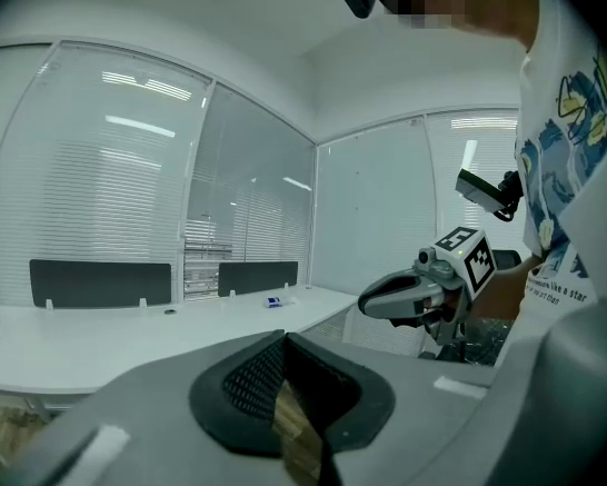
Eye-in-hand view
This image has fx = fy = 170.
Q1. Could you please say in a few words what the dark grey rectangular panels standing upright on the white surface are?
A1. Desk divider panels.

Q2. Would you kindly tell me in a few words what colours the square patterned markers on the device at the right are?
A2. Black and white.

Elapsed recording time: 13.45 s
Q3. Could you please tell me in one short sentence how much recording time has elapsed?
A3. The elapsed recording time is 13.45 s.

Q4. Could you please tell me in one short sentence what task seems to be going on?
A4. Someone seems to be recording a demonstration with a hand-held gripper near a desk.

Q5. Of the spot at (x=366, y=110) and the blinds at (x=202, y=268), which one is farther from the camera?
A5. the spot at (x=366, y=110)

